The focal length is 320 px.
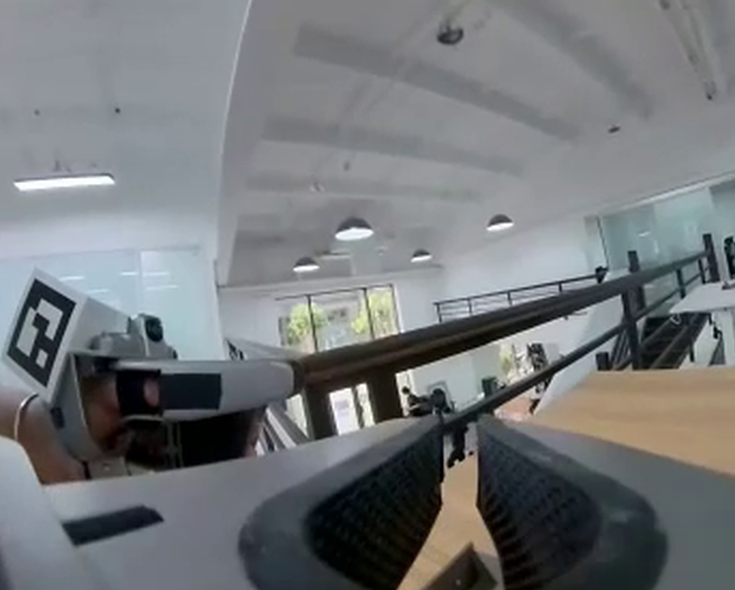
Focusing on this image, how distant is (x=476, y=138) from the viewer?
4800 mm

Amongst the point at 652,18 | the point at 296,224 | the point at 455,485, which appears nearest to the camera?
the point at 455,485

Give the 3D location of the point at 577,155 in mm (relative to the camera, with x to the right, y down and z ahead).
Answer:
(3963, -2710, 4987)

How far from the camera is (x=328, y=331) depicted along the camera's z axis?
8.082 m

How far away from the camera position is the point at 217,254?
4525 mm

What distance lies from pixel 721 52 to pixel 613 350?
14.352ft

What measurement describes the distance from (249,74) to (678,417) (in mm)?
1886

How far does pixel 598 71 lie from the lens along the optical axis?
2743mm

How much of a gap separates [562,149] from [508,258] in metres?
2.710

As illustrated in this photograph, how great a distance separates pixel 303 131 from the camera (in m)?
4.334

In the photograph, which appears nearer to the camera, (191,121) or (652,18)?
(652,18)

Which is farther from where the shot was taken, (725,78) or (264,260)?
(264,260)

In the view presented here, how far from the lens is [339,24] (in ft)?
8.347

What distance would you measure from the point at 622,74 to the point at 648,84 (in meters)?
0.624

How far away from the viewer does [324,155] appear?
493.6 centimetres

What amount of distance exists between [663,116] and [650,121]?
0.245 metres

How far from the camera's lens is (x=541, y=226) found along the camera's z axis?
238.41 inches

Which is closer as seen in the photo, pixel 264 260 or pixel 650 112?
pixel 650 112

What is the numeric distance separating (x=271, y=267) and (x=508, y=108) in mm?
5984

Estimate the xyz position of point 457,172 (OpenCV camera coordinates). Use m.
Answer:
(1.663, -2.365, 5.782)

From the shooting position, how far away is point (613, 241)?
18.153 feet

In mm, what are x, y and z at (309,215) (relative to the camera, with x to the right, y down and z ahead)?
(-1234, -1618, 6775)

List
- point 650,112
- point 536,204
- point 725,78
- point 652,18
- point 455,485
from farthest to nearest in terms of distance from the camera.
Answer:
point 536,204 → point 650,112 → point 725,78 → point 652,18 → point 455,485
